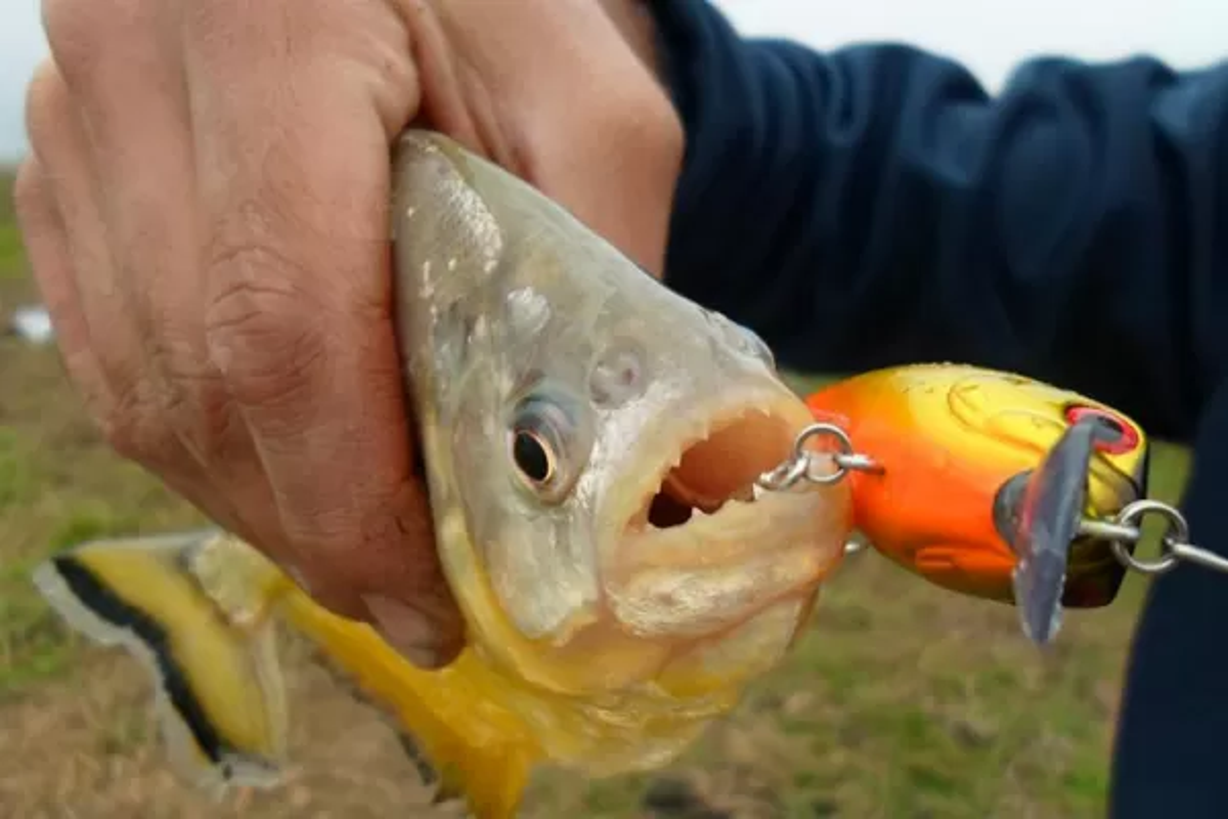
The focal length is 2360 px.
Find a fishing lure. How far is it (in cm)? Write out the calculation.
Pixel: (991, 484)
Opposite edges: (811, 398), (1130, 549)
Apparent size = √((1130 - 811)² + (549 - 398)²) = 353 px
Actual size ≈ 4.5 cm
Depth = focal length · actual size / apparent size = 2360 · 4.5 / 353 = 30.1 cm
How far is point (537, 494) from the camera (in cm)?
32.7
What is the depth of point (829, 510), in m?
0.311
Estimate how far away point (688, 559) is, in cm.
30.7
